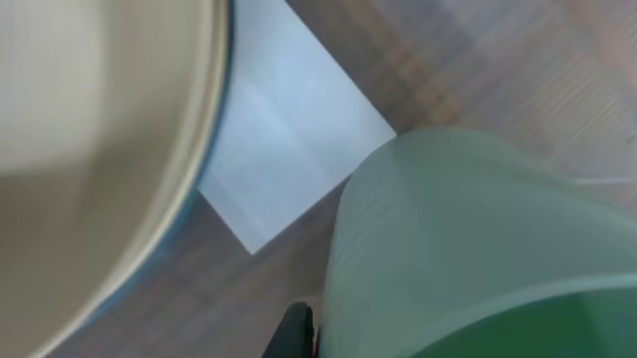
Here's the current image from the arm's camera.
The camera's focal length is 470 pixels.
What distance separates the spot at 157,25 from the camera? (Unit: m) 0.140 meters.
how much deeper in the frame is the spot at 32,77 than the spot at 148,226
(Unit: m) 0.043 meters.
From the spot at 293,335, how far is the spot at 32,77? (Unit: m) 0.138 meters.
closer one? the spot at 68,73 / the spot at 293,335 The spot at 293,335.
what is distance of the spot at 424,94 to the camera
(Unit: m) 0.174 meters.
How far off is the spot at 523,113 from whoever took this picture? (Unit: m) 0.172 meters.
